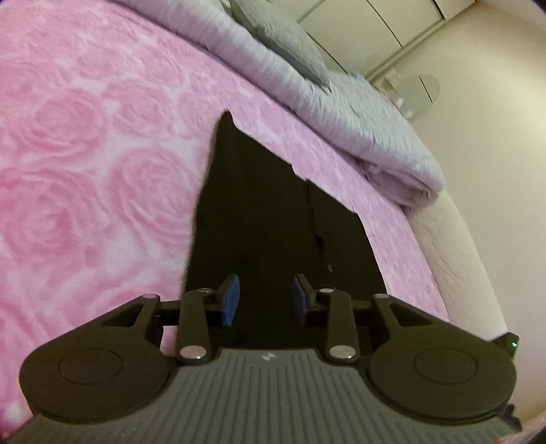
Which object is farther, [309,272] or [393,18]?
[393,18]

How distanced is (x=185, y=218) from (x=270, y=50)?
2.036ft

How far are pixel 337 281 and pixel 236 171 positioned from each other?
23.0 cm

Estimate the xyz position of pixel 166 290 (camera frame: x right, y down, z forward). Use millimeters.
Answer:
(-84, 60, 190)

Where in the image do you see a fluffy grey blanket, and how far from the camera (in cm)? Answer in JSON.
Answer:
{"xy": [368, 136], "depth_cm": 85.3}

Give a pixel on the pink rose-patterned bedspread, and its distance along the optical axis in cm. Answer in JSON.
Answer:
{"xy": [85, 143], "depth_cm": 20.1}

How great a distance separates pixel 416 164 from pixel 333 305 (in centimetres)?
109.3

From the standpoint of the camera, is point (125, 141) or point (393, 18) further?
point (393, 18)

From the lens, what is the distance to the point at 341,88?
43.39 inches

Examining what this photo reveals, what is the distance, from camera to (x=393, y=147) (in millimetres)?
891

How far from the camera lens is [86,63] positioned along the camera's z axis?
247 mm

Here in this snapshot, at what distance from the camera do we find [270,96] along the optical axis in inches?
27.49

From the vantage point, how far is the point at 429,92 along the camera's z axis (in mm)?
1584

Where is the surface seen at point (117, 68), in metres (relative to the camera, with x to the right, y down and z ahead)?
(-0.237, -0.232, 0.295)

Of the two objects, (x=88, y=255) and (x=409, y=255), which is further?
(x=409, y=255)

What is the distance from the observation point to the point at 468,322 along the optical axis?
786 millimetres

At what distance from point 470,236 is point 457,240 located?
0.355 feet

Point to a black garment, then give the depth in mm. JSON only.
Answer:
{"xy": [259, 218], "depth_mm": 337}

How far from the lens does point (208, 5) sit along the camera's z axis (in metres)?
0.479

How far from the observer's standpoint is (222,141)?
37.0cm
